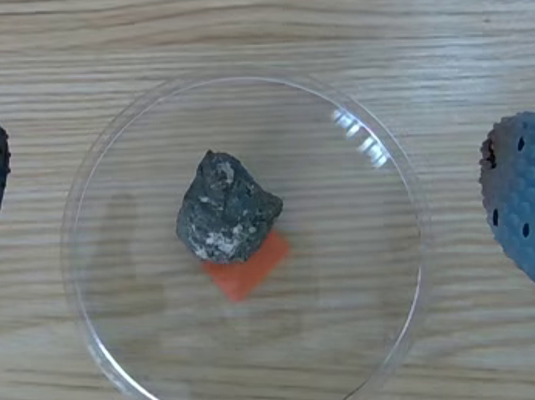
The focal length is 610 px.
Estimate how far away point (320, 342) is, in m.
0.156
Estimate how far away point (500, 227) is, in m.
0.103
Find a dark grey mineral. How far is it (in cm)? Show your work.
Location: (228, 213)
Opposite edges: (199, 258), (248, 174)
Apparent span = sqrt((248 - 199)^2 + (258 - 174)^2) = 97 px
Real span: about 2.5 cm
Distance from the camera = focal length * real span / apparent span = 610 * 2.5 / 97 = 15.7 cm
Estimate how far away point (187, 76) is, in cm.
17.5
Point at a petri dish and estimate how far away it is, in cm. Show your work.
Location: (286, 359)
Opposite edges: (64, 252), (425, 252)
Apparent span = 425 - 64 = 361 px
Real span: about 9.7 cm
Distance from the camera = focal length * real span / apparent span = 610 * 9.7 / 361 = 16.4 cm
